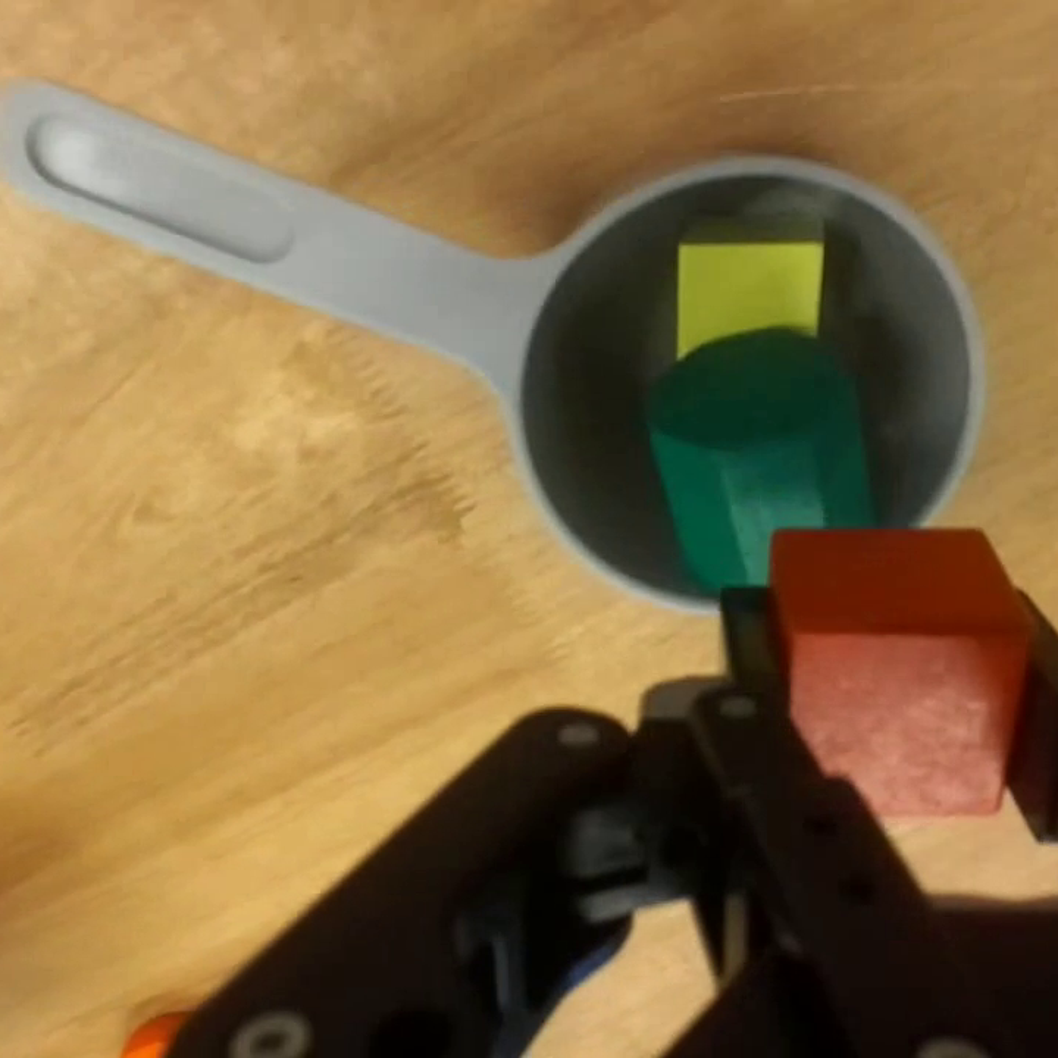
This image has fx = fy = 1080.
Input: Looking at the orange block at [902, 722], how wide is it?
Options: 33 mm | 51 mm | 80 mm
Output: 33 mm
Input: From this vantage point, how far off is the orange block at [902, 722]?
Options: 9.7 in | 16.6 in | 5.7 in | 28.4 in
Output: 5.7 in
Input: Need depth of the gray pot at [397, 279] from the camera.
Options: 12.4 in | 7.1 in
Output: 7.1 in
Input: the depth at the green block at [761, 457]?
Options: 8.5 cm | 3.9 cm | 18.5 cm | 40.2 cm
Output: 18.5 cm
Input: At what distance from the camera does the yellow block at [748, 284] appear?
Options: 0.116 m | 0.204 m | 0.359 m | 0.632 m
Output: 0.204 m
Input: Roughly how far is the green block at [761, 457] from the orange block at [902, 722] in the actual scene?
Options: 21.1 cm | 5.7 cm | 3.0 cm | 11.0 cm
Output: 5.7 cm
